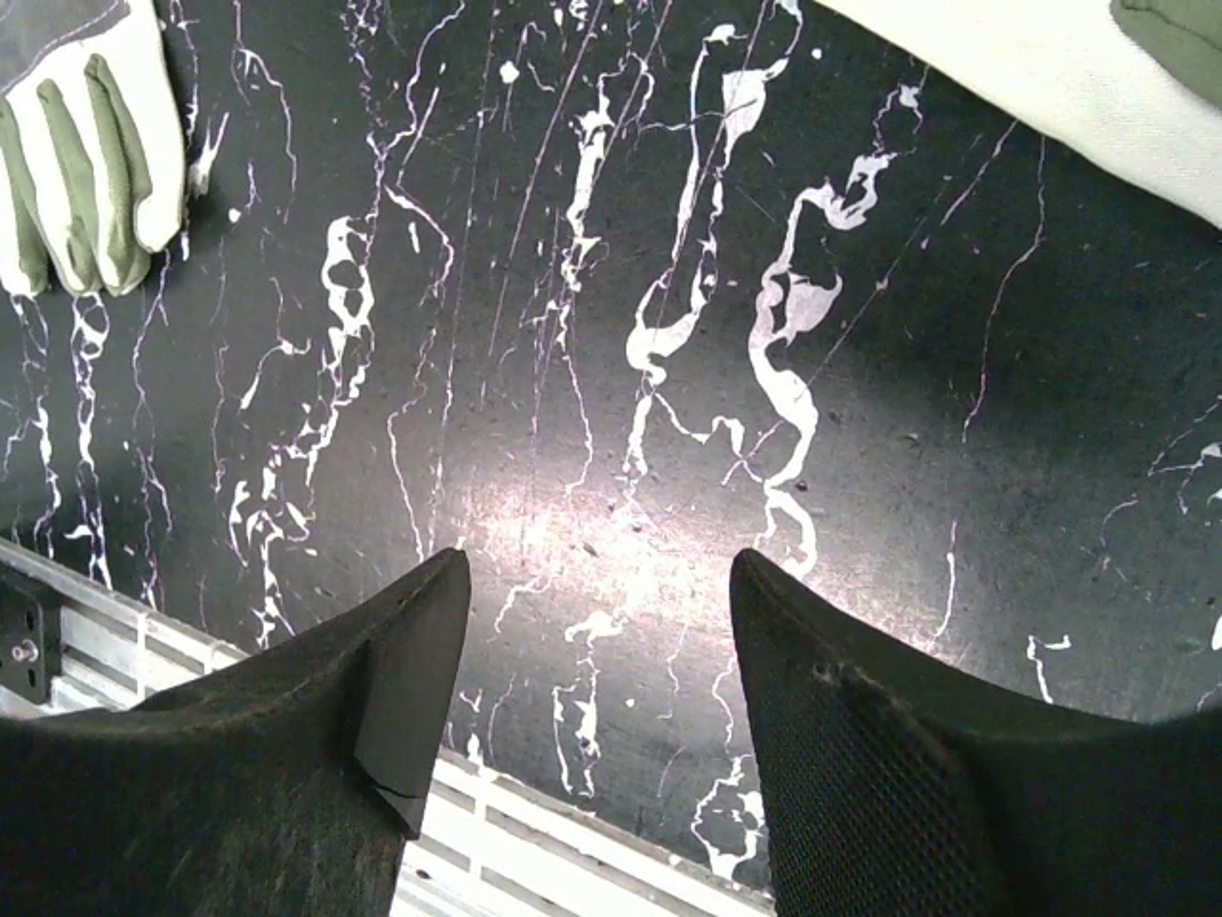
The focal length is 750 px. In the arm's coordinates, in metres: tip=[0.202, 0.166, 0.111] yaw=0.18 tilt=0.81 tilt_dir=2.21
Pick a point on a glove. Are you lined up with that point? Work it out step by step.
Glove: pixel (90, 132)
Spot straight below the gripper: (735, 485)
Offset right in the image ≈ -0.279 m
Offset up in the image ≈ 0.133 m
Image right, in the arm's axes = (cos(yaw), sin(yaw)) = (cos(0.18), sin(0.18)) = (0.984, 0.179)
Image up, in the arm's axes = (-sin(yaw), cos(yaw)) = (-0.179, 0.984)
Move = offset right × image right + offset up × image up = -0.279 × (0.984, 0.179) + 0.133 × (-0.179, 0.984) = (-0.298, 0.081) m
Target = tip + move = (0.202, 0.166) + (-0.298, 0.081) = (-0.096, 0.247) m
Length of the move = √((-0.298)² + 0.081²) = 0.309 m
Lined up (within 0.02 m)? 0.309 ≥ 0.02, so no
